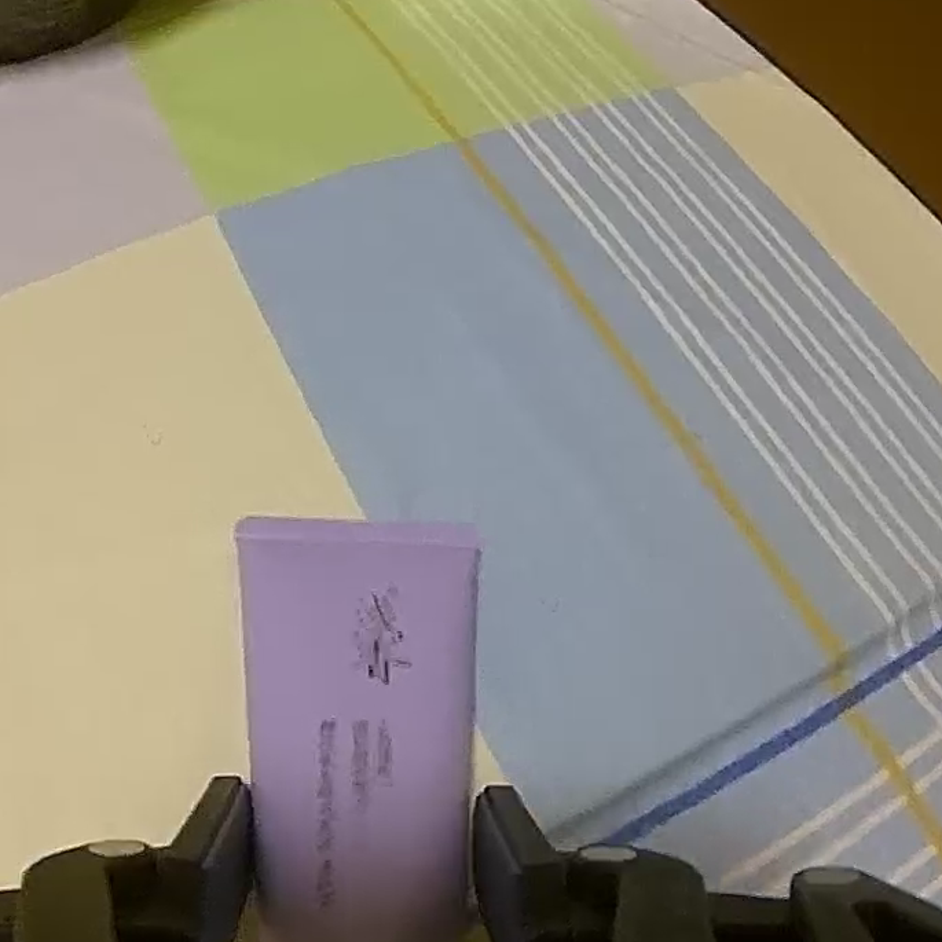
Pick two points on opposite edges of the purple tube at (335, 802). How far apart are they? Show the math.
Real span ≈ 2.9 cm
Opposite edges: (252, 802), (471, 802)
Apparent span = 471 - 252 = 219 px
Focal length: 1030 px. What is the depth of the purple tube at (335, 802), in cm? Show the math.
Distance = focal length · real span / apparent span = 1030 · 2.9 / 219 = 13.6 cm
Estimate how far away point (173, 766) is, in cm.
17.5
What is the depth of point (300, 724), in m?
0.13
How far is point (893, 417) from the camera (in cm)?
21.7
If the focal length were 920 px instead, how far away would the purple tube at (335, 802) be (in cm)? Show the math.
Distance = focal length · real span / apparent span = 920 · 2.9 / 219 = 12.2 cm
